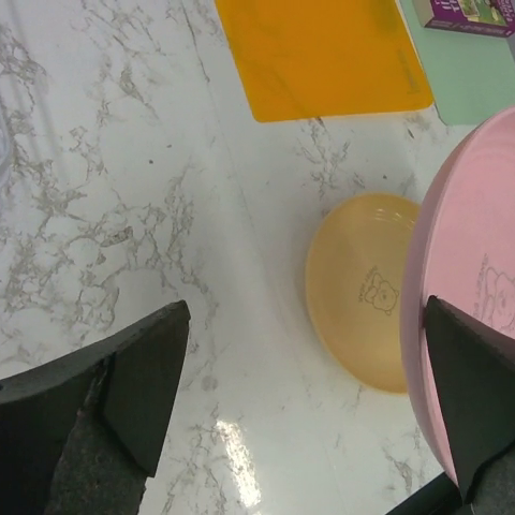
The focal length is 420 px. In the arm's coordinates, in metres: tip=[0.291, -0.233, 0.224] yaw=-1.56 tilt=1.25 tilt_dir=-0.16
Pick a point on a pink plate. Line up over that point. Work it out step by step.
Pink plate: at (512, 204)
Spot straight below the gripper: (183, 359)
Gap right in the picture ≈ 0.130 m
Gap up in the picture ≈ 0.074 m
Picture right, in the arm's axes = (cos(yaw), sin(yaw)) = (cos(-1.56), sin(-1.56)) = (0.011, -1.000)
Picture up, in the arm's axes = (-sin(yaw), cos(yaw)) = (1.000, 0.011)
Move = gap right * picture right + gap up * picture up = 0.130 * (0.011, -1.000) + 0.074 * (1.000, 0.011) = (0.075, -0.129) m
Target = tip + move = (0.291, -0.233) + (0.075, -0.129) = (0.366, -0.362) m
Distance to move = sqrt(0.075^2 + (-0.129)^2) = 0.149 m
Lined up to begin with (within 0.02 m)? 0.149 >= 0.02, so no
